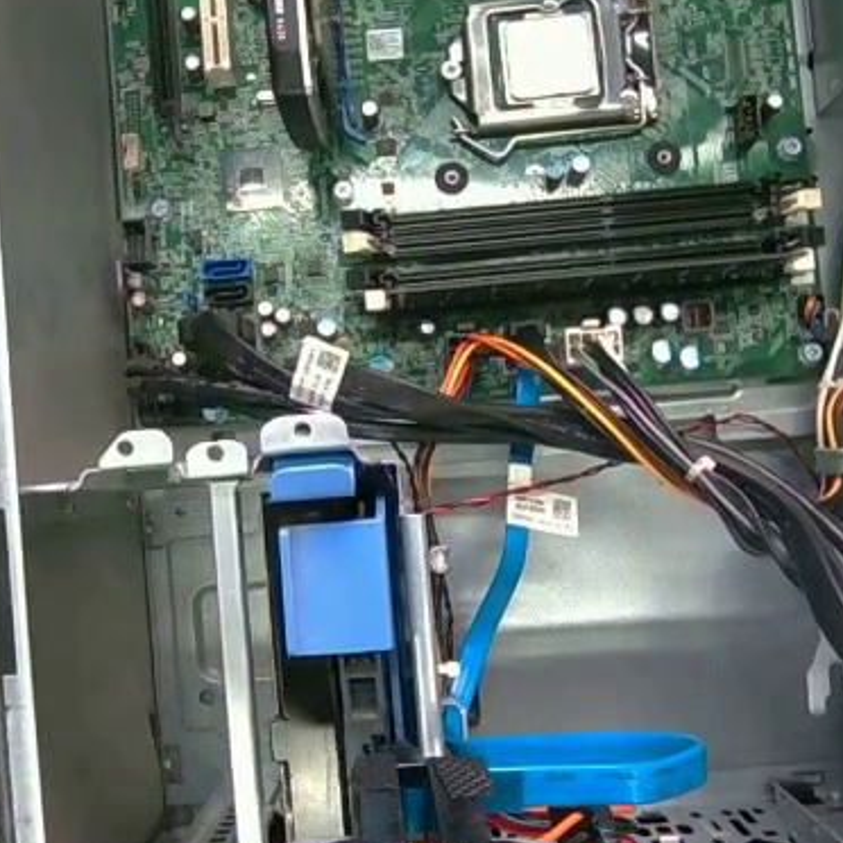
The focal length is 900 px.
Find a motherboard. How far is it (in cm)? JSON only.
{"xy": [420, 123], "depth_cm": 32.5}
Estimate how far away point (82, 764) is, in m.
0.248
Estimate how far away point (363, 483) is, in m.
0.189
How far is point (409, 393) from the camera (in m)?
0.254
